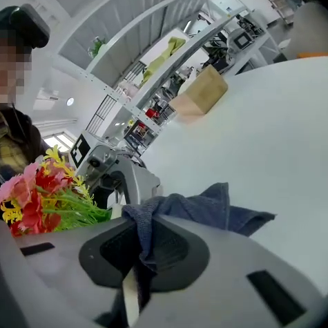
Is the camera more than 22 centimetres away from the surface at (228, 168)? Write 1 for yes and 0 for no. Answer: 0
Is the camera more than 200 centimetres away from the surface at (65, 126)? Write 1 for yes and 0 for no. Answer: 1
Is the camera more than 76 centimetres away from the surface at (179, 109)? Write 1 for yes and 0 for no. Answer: 0
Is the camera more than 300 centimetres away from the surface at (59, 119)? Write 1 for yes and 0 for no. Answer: 1
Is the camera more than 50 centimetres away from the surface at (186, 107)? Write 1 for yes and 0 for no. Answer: 0
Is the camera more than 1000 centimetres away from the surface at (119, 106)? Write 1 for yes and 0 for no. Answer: 0
